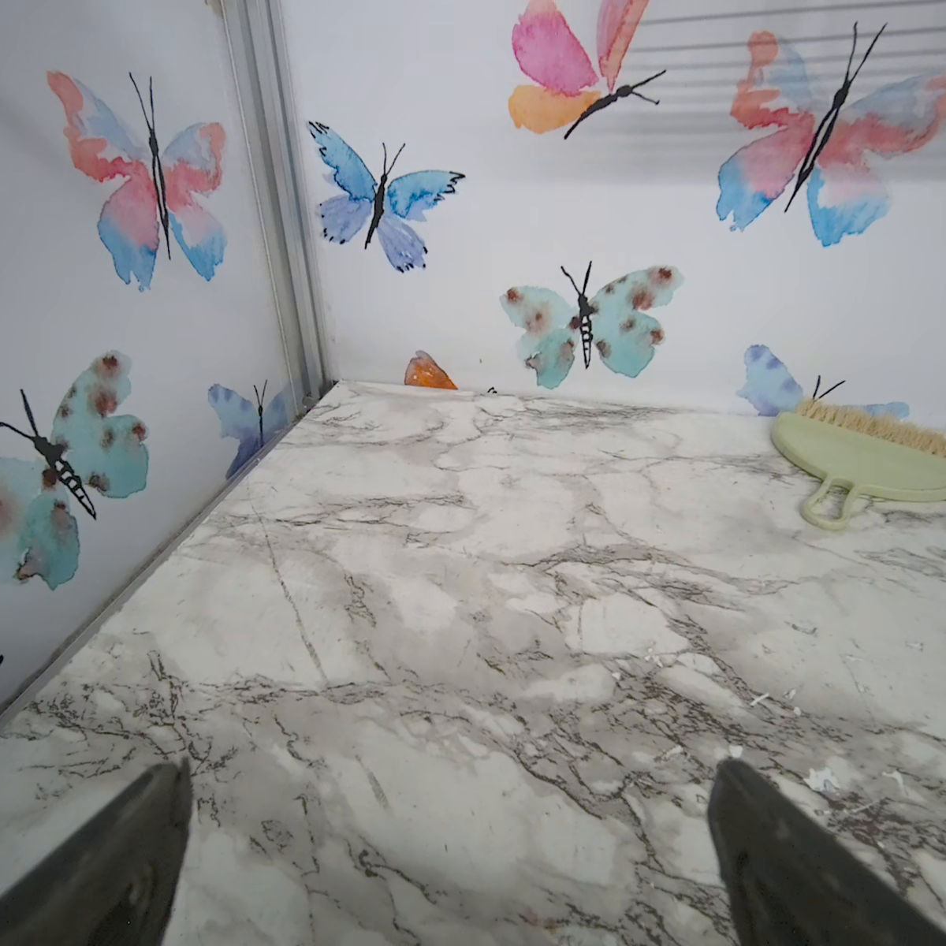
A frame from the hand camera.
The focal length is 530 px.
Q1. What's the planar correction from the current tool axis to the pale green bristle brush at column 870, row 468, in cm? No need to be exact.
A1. right: 30 cm and down: 7 cm

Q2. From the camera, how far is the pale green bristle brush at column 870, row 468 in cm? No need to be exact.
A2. ~36 cm

